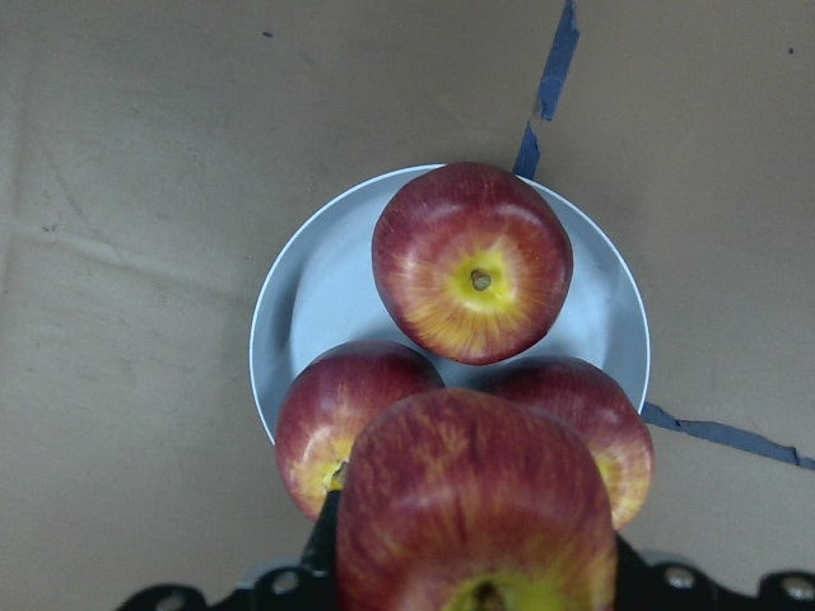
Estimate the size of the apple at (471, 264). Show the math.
Real size: about 7.7 cm
Edges: (414, 178), (528, 348)
Apparent size = sqrt((528 - 414)^2 + (348 - 178)^2) = 205 px
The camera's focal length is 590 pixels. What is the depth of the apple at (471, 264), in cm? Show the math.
Depth = focal length * real size / apparent size = 590 * 7.7 / 205 = 22.2 cm
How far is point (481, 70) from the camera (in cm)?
26.1
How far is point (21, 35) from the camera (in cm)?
26.7
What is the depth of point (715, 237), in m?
0.27
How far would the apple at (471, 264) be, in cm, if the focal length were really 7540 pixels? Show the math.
Depth = focal length * real size / apparent size = 7540 * 7.7 / 205 = 283.2 cm
